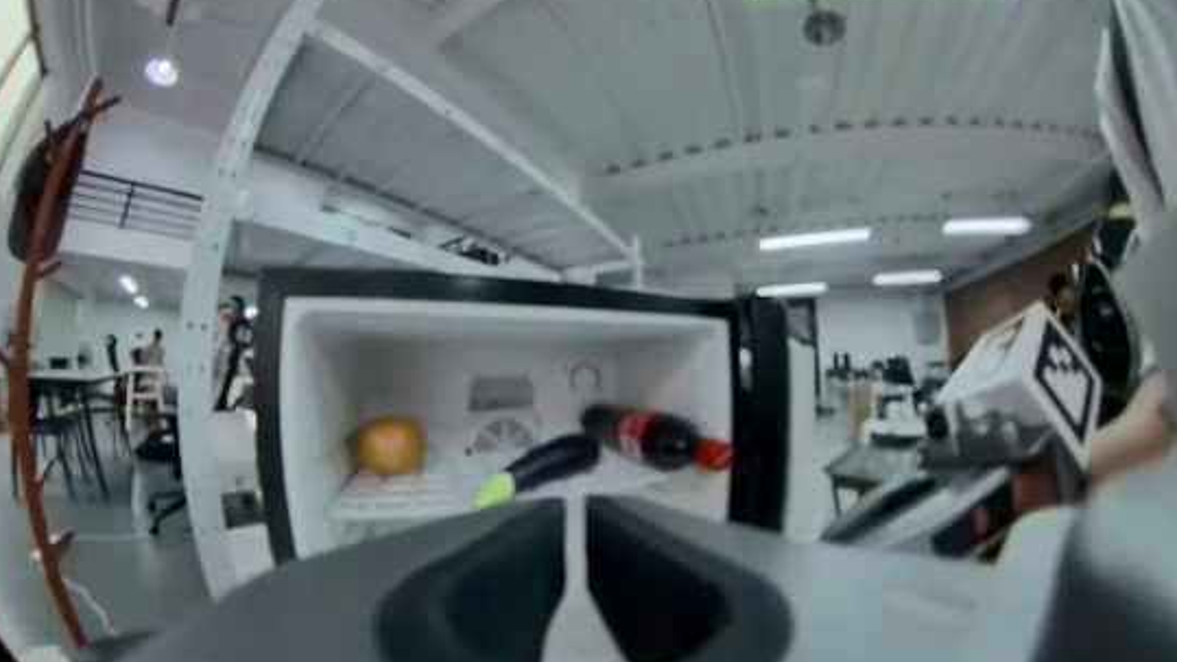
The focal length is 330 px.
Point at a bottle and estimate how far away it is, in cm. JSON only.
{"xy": [662, 440], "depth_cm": 30.5}
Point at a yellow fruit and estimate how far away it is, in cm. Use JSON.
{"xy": [389, 444], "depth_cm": 28.0}
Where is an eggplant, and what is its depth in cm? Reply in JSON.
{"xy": [564, 457], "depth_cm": 30.0}
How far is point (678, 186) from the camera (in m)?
2.880
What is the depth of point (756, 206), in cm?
313.6
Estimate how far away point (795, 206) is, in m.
3.057
